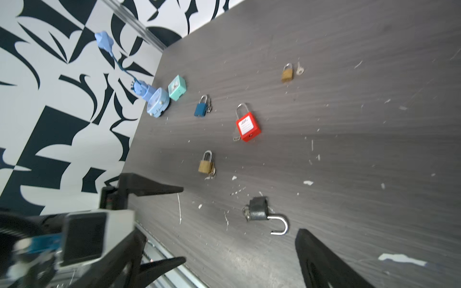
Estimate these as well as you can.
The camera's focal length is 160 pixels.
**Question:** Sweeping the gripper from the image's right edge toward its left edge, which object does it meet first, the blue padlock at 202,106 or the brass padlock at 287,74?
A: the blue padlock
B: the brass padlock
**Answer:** B

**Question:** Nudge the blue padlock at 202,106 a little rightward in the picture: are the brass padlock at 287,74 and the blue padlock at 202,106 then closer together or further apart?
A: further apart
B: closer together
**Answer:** B

